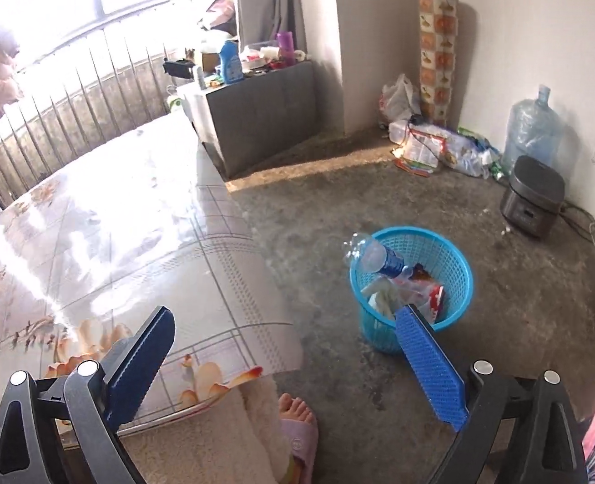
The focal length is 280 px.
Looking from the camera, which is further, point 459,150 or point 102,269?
point 459,150

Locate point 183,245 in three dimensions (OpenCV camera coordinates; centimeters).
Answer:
(-10.5, 0.3, 24.3)

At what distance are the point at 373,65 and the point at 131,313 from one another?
4.750 ft

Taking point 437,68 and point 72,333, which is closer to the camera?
point 72,333

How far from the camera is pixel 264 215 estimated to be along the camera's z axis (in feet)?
3.24

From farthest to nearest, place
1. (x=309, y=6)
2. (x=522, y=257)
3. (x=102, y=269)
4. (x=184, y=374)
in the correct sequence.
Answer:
(x=309, y=6) → (x=522, y=257) → (x=102, y=269) → (x=184, y=374)

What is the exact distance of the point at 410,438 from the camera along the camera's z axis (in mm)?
456

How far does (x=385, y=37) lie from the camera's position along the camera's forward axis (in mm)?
1079

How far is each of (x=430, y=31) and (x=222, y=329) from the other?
4.760ft

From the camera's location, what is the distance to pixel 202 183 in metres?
0.32

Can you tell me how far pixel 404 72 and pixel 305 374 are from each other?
4.960 feet

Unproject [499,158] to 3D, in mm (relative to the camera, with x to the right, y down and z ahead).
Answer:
(959, -382, 1021)

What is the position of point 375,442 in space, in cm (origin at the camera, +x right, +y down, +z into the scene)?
(16.8, 42.6, 46.6)

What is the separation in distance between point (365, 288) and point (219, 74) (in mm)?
1062

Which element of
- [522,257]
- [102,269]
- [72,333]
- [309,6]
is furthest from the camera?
[309,6]

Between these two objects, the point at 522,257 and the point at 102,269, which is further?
the point at 522,257

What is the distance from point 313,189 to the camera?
3.499 feet

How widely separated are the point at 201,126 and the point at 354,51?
797mm

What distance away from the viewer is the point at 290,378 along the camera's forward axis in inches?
23.21

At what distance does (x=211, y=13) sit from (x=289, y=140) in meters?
0.97

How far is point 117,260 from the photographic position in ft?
0.78

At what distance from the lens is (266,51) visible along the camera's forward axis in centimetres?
105.4

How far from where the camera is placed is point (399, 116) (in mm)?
1268
